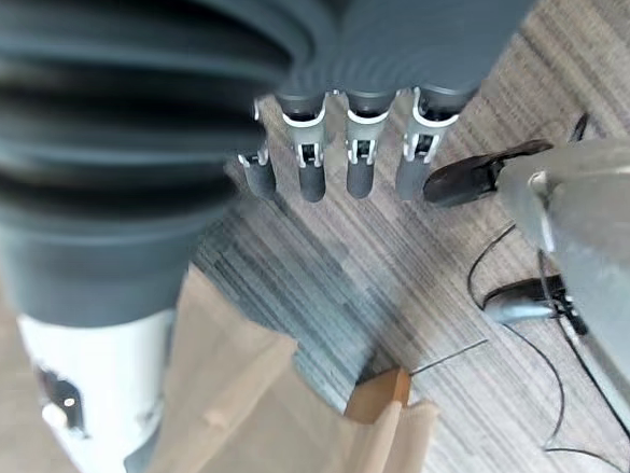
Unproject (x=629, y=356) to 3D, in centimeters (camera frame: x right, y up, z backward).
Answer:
(10.7, -4.1, -11.5)

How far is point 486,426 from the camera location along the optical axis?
710 millimetres

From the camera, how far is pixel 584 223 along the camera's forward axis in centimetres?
15.3

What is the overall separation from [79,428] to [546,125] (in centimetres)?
63.5

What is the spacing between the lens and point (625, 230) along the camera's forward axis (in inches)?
4.96

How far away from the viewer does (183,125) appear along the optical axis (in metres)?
0.051

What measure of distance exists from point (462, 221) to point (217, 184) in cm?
61.1

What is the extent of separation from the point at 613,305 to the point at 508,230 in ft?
1.677

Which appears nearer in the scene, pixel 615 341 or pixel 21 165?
pixel 21 165

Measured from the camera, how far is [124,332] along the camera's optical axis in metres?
0.059

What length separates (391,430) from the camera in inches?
20.36

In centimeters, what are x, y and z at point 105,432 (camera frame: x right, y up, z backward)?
(-4.1, -3.8, -6.4)

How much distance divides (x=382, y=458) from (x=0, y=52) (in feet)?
1.889

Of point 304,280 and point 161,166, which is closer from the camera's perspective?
point 161,166

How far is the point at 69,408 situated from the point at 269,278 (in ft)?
2.292

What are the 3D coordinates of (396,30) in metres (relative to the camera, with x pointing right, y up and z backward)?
(0.015, 0.039, -0.067)

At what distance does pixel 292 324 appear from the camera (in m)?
0.772

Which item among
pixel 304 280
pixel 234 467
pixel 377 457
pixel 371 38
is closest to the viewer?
pixel 371 38

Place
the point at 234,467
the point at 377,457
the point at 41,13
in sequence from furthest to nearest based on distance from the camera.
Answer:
the point at 377,457 → the point at 234,467 → the point at 41,13

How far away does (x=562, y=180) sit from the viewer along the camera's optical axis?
22.7 cm

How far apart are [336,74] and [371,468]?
0.534m

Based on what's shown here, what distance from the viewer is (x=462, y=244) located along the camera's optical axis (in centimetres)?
61.7

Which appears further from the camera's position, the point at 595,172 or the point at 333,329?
the point at 333,329
